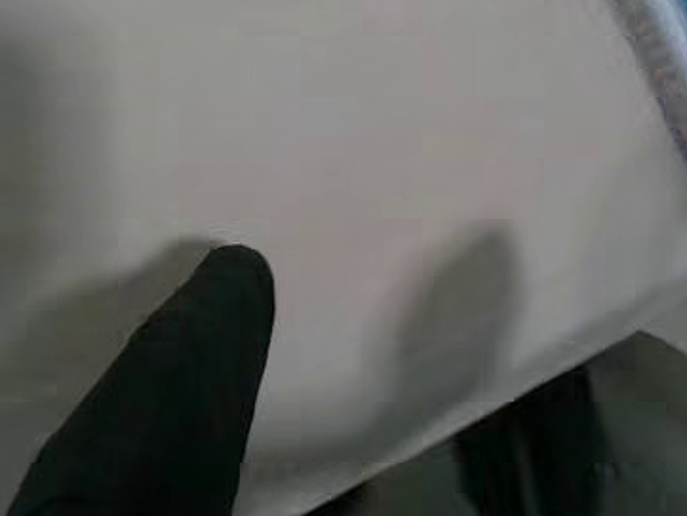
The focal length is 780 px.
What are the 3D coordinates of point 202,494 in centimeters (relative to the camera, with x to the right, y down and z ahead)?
(-1.3, 2.2, 7.8)

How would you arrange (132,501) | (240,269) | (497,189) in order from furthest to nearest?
(497,189) → (240,269) → (132,501)

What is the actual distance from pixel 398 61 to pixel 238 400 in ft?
0.23

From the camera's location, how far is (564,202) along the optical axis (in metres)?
0.16

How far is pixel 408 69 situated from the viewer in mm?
136

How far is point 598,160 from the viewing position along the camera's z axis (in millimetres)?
159

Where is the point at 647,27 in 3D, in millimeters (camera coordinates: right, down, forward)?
(66, -50, 162)

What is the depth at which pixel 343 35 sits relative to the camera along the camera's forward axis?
0.13 m

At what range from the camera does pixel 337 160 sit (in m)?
0.13

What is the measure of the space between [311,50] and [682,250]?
0.335 feet

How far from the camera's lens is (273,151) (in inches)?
5.03

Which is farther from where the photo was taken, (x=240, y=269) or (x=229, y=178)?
(x=229, y=178)

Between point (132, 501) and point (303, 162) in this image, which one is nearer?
point (132, 501)

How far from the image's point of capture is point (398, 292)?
14.6cm

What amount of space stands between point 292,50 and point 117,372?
67 millimetres

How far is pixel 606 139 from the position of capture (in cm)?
16.0

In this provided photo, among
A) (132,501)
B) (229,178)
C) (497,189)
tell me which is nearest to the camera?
(132,501)

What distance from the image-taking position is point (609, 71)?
15.9 centimetres

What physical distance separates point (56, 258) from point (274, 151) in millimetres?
36

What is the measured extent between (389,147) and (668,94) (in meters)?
0.07

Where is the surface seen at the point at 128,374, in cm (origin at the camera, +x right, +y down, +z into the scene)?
(-2.0, 1.1, 7.9)

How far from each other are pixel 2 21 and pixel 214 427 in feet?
0.21

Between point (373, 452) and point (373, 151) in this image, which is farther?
point (373, 452)
